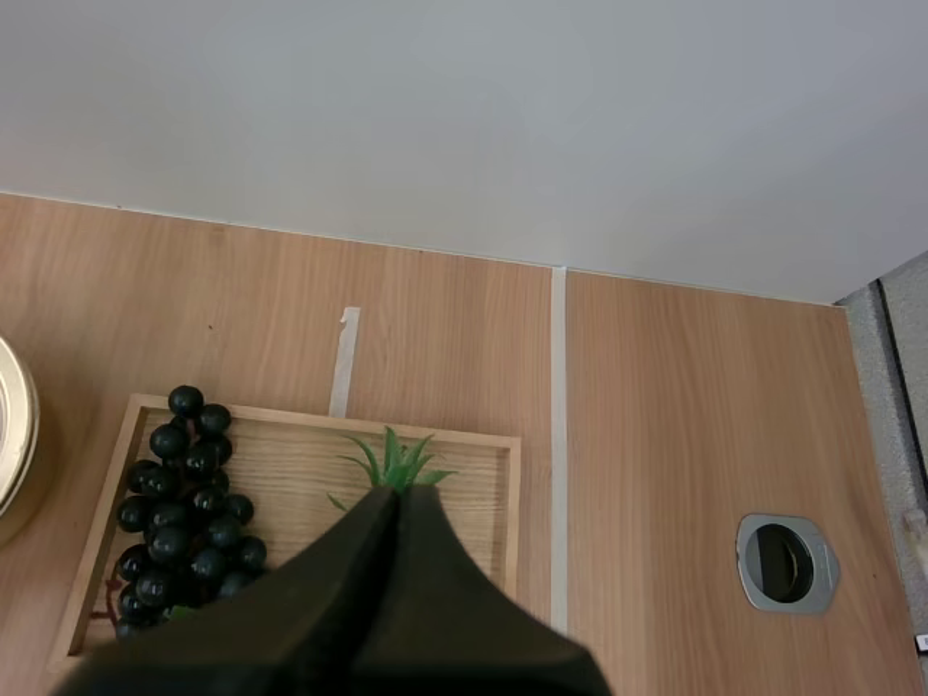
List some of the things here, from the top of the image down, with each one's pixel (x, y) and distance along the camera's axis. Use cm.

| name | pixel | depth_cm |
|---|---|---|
| wooden tray | [287, 463] | 38.0 |
| pineapple with green leaves | [400, 467] | 34.2 |
| black grape bunch | [195, 550] | 31.4 |

